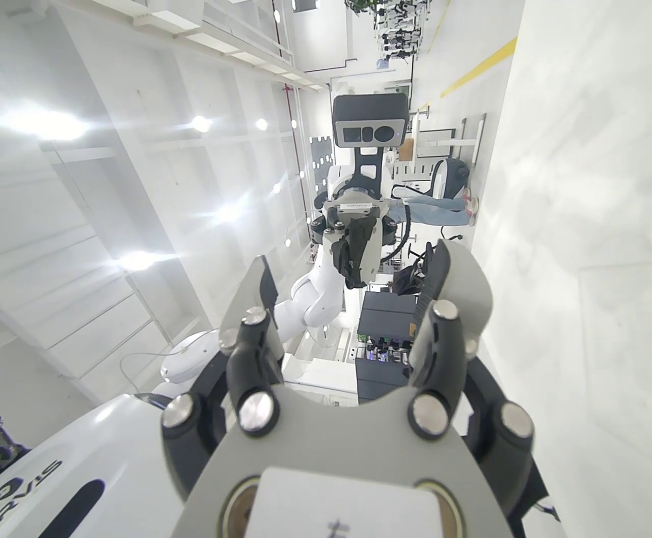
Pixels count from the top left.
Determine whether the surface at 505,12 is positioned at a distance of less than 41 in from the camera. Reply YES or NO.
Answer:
NO
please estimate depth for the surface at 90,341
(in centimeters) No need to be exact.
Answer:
Roughly 340 cm.
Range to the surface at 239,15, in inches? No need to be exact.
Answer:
The surface at 239,15 sits about 182 in away.
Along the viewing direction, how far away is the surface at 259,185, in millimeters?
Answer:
I'd say 5186 mm.
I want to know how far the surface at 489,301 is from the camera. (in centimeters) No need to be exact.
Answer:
I'd estimate 8 cm.
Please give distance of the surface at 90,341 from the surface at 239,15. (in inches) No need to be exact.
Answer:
approx 256 in
